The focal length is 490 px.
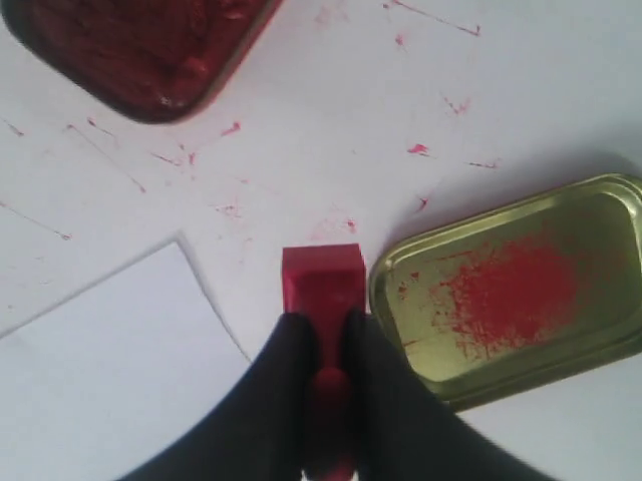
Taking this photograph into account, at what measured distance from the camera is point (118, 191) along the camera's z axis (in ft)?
0.703

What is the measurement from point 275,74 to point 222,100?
0.025 m

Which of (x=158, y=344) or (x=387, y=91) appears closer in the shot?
(x=387, y=91)

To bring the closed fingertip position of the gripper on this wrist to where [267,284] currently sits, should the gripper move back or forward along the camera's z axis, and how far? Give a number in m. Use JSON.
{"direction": "forward", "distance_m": 0.105}

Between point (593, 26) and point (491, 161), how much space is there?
2.67 inches

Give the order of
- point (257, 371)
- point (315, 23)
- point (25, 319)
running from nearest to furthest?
point (257, 371) < point (315, 23) < point (25, 319)

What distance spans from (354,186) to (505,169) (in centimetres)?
6.6

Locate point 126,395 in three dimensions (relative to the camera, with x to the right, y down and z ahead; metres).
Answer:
(-0.090, 0.083, 0.233)

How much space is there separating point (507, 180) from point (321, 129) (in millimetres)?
85

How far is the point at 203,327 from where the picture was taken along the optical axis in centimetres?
22.7

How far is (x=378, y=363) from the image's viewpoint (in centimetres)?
9.1

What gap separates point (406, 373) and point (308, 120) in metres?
0.142

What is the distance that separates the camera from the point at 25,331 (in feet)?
0.740

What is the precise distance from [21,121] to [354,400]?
186 mm

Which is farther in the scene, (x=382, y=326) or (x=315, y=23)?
(x=382, y=326)

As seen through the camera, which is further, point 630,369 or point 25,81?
point 630,369

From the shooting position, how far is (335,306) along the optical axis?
115mm

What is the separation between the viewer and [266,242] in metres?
0.220

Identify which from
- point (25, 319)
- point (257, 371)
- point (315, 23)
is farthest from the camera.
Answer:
point (25, 319)

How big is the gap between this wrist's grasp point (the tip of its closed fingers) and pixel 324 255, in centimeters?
2.4

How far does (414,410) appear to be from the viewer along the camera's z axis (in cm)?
7.6

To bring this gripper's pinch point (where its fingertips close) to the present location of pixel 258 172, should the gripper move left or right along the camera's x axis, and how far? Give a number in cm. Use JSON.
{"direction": "left", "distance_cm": 2.8}

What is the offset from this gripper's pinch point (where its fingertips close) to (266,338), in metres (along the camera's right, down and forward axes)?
(-0.026, 0.024, 0.110)

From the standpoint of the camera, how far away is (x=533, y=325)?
0.232m

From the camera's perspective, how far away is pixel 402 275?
224 millimetres

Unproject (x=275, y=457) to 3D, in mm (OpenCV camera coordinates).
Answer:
(-6, 31, 64)

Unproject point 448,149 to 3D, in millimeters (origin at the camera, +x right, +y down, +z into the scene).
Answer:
(56, -30, 215)
